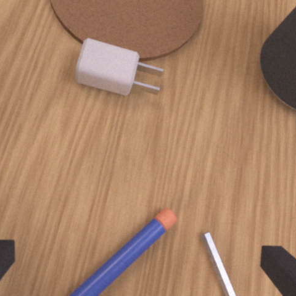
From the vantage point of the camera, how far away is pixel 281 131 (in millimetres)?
217

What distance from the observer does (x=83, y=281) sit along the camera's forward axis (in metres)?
0.165

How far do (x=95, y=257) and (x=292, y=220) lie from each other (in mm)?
116

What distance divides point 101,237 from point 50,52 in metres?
0.112

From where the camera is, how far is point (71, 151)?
0.183 m

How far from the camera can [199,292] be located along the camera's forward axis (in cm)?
17.5

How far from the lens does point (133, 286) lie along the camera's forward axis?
0.169 meters

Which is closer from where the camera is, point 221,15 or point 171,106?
point 171,106

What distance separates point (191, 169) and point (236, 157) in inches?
1.18

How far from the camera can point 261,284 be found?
0.184 m

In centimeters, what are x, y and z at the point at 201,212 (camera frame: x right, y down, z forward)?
(3.0, 3.6, 18.9)

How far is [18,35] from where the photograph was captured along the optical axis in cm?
19.7

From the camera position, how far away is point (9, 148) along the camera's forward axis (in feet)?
0.578

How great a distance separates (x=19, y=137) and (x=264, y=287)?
155 millimetres

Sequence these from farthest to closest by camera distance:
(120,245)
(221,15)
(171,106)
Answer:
(221,15) → (171,106) → (120,245)

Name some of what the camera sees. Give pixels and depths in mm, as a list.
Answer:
- pen (126, 255): 164 mm
- charger (112, 68): 184 mm

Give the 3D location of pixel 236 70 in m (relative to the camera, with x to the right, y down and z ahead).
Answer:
(0.058, -0.052, 0.224)
